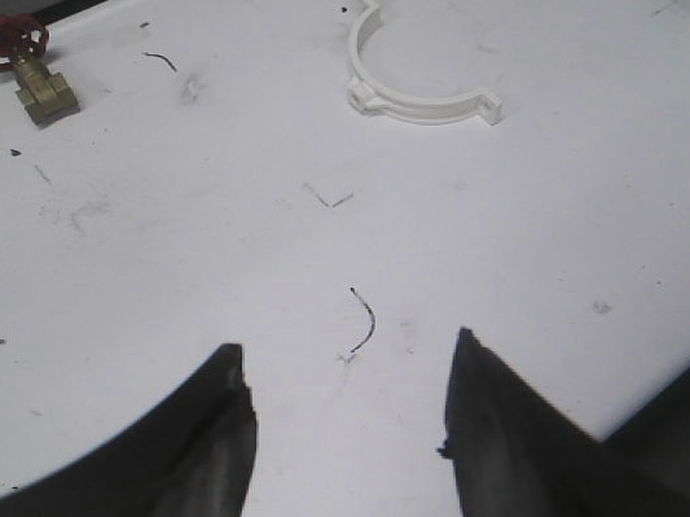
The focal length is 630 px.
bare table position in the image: (198, 258)
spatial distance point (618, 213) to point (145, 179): 31.3 cm
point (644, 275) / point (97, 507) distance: 37.9 cm
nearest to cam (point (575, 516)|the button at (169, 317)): not in frame
